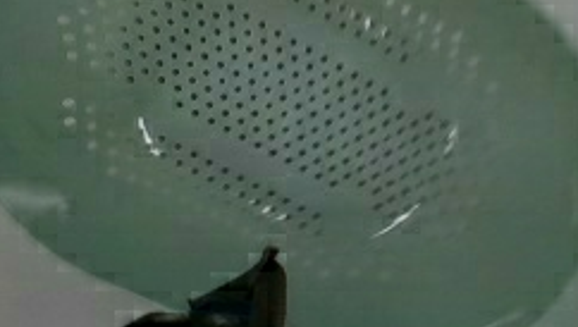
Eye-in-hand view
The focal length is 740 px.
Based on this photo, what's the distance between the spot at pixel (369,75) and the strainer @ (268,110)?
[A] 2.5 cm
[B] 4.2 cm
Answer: B
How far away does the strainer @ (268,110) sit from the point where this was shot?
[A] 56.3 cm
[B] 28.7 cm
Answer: B
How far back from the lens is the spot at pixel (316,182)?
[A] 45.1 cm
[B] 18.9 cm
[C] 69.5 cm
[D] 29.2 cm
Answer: D
